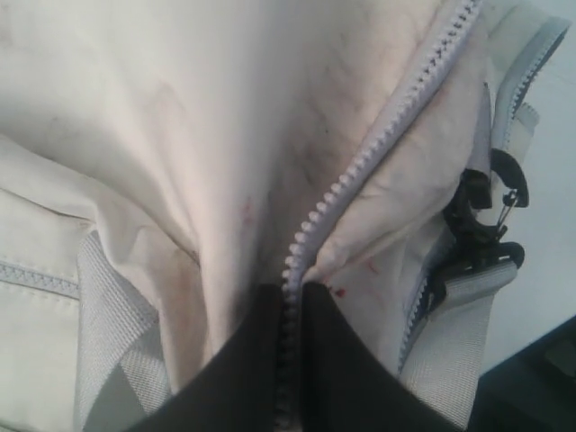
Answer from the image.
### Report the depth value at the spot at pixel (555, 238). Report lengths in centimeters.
33.0

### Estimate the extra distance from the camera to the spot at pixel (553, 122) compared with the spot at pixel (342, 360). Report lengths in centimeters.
25.2

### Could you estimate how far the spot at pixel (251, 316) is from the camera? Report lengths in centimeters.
9.6

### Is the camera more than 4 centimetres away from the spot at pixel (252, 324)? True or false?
true

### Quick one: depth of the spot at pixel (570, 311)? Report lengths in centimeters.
33.2

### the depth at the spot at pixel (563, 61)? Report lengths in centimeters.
33.4

